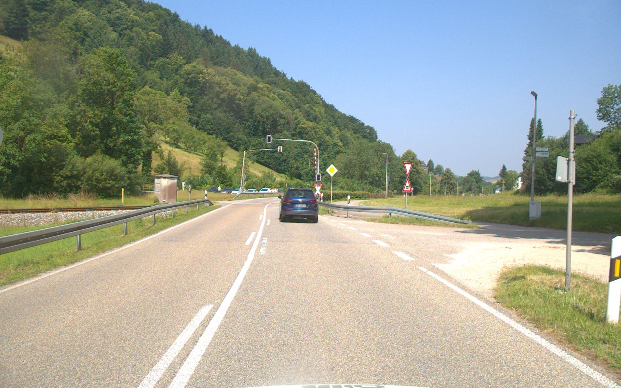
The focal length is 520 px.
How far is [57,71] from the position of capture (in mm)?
61707

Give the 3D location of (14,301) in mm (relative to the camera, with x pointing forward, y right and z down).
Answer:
(7247, -4186, 1468)

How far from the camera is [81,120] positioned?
59933 mm

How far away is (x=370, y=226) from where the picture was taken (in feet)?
78.5

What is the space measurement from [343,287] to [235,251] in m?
5.50

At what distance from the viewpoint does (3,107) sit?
46.4 meters

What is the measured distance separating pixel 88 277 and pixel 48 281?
65 centimetres

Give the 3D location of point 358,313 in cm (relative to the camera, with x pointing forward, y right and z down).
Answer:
(666, 55, 149)

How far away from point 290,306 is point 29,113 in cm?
4911

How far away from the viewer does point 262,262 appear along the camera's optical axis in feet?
36.8

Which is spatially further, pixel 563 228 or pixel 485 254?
pixel 563 228

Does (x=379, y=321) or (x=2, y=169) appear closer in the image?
(x=379, y=321)

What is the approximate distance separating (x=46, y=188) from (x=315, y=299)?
173ft

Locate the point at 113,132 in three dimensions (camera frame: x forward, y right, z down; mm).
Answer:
(65664, -25461, -6954)

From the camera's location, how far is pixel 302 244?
49.5 feet

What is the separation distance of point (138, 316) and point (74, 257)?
598cm

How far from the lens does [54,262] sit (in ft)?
35.3

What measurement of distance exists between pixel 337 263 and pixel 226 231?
8.64 metres

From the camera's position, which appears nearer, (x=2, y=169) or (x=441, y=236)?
(x=441, y=236)

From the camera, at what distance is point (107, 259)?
11.5 m

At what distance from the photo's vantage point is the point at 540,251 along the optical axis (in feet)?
49.4

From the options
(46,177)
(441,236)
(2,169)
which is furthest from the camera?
(46,177)

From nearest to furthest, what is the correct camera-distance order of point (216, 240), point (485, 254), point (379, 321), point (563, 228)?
point (379, 321), point (485, 254), point (216, 240), point (563, 228)
